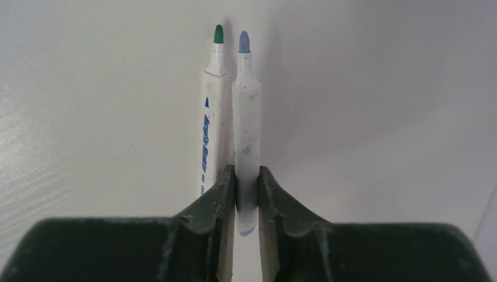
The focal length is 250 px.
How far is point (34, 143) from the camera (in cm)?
10.9
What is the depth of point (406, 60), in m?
0.156
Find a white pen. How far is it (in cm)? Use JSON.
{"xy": [245, 86], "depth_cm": 10.2}
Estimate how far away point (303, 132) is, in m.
0.158
